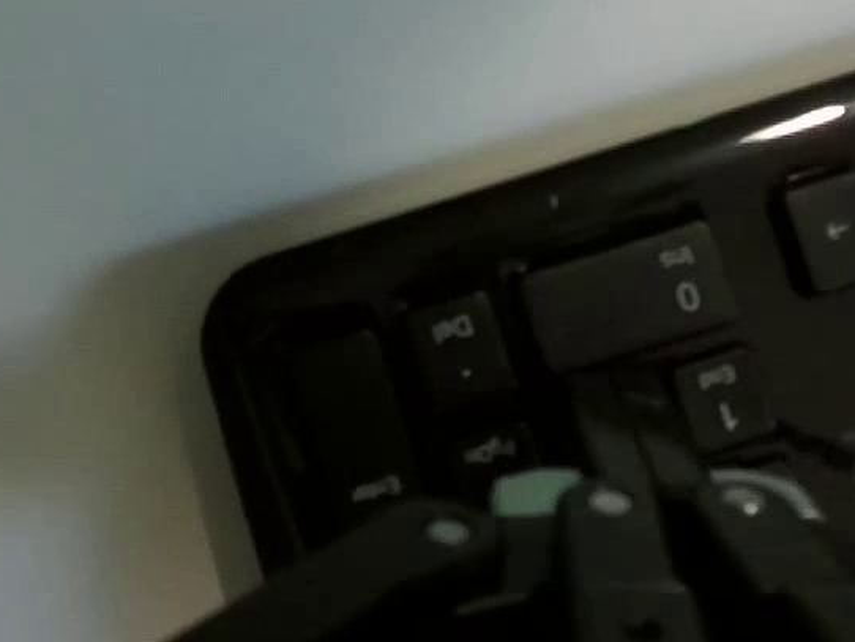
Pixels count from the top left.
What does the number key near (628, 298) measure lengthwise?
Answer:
Around 32 millimeters.
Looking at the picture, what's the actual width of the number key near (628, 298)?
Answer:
Around 17 millimeters.
